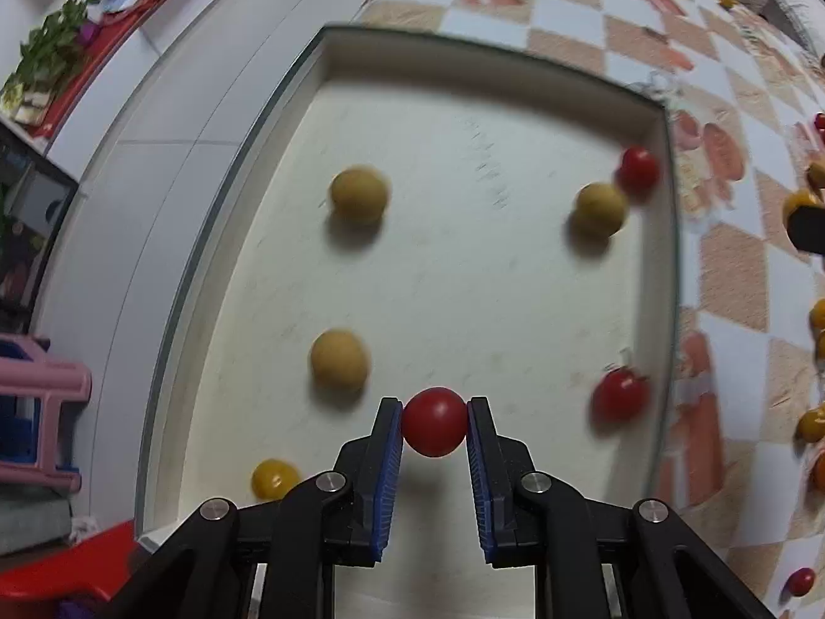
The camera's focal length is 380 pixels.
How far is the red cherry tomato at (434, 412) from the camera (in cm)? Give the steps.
Real size: about 2.2 cm
Edges: (434, 387), (434, 457)
Apparent size = 457 - 387 = 70 px
Distance = focal length * real size / apparent size = 380 * 2.2 / 70 = 11.9 cm
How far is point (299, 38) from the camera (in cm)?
96.0
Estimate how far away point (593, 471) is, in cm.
15.5
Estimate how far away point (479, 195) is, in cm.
18.3
